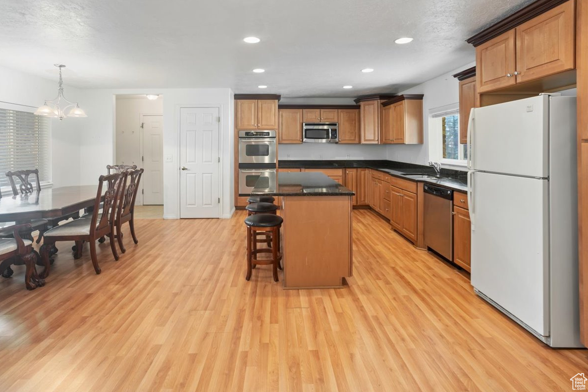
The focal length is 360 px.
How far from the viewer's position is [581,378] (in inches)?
74.2

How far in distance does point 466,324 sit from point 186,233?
13.4 feet

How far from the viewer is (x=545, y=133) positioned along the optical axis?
2163mm

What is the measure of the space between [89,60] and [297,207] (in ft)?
10.6

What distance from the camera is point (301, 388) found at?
1814mm

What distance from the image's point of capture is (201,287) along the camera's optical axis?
3.24 m

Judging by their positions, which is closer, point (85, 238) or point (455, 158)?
point (85, 238)

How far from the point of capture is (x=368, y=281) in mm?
3363

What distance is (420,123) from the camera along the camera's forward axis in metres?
6.02

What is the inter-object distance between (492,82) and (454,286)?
1.79 m

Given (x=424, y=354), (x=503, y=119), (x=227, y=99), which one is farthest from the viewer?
(x=227, y=99)

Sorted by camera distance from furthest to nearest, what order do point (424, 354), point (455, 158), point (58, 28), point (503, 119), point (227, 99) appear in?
point (227, 99) > point (455, 158) > point (58, 28) > point (503, 119) > point (424, 354)

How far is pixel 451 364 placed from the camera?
2009 millimetres

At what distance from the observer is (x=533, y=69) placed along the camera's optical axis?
2.60m

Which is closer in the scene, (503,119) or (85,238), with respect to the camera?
(503,119)

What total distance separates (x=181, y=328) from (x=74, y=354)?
62cm

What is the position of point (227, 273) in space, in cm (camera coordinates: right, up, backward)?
(-66, -77, -362)

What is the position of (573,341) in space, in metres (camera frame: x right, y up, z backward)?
(1.67, -0.87, -2.18)

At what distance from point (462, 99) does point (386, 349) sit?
3083 millimetres

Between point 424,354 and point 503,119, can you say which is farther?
point 503,119

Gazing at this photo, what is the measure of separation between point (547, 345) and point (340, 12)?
274 centimetres

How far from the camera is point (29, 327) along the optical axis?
8.04ft

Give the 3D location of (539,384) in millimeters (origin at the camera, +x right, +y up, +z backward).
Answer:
(1237, -948, -1833)
